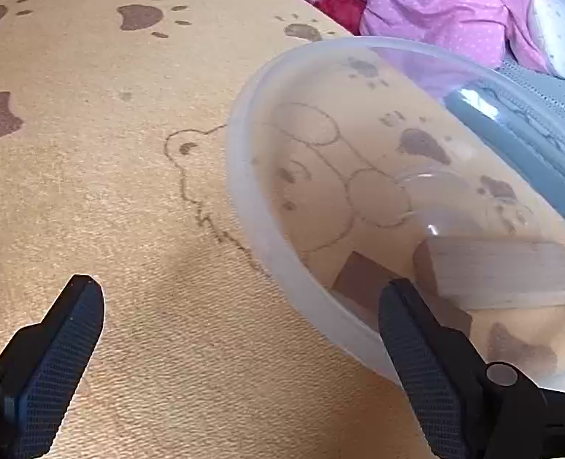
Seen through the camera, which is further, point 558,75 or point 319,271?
point 558,75

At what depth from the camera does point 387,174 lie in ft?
0.780

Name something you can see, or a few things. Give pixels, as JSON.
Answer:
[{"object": "clear bowl", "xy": [260, 208]}]

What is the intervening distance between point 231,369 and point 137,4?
0.937ft

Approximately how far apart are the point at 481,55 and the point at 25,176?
3.479 ft

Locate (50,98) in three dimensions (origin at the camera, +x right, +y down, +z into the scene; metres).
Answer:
(-0.132, -0.072, 0.225)

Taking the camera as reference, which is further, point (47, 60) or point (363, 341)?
point (47, 60)

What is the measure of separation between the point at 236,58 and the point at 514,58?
1107 mm

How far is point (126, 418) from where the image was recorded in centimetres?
14.0

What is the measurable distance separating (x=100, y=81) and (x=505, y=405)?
0.839ft

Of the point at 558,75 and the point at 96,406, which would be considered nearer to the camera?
the point at 96,406

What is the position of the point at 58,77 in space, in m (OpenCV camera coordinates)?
(-0.136, -0.090, 0.237)

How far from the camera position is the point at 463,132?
10.88 inches

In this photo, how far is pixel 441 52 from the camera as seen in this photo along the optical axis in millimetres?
269

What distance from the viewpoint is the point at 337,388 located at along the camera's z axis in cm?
16.2

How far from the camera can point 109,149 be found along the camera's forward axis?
21.1 cm

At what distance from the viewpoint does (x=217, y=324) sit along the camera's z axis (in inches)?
6.68

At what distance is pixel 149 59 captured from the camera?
0.263 m
